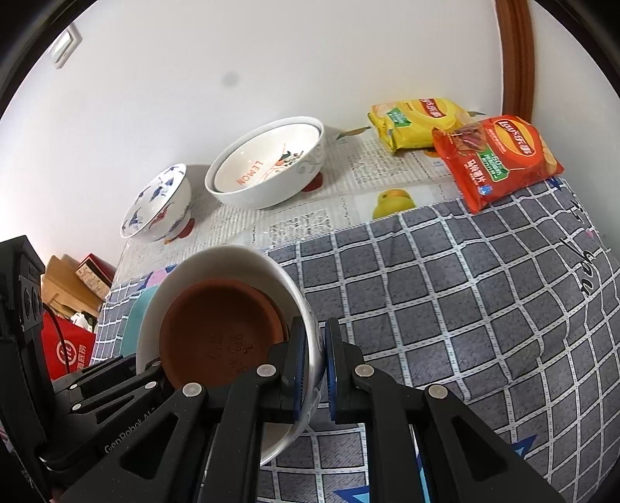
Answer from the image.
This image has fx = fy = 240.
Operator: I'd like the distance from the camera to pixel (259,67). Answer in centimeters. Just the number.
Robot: 28.9
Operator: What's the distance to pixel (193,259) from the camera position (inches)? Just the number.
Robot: 5.2
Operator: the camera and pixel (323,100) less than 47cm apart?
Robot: Yes
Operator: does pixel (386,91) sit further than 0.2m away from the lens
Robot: Yes
